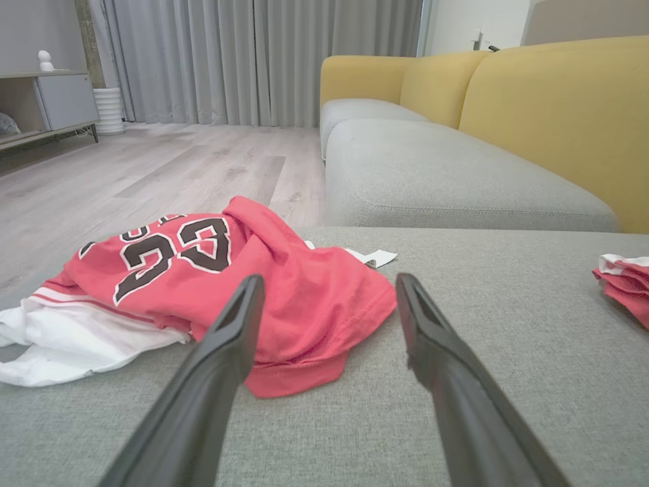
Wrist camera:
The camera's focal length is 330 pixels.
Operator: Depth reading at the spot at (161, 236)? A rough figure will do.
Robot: 0.3 meters
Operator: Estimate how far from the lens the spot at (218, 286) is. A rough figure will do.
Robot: 0.2 meters
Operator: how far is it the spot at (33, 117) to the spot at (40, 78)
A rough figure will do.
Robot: 0.2 meters
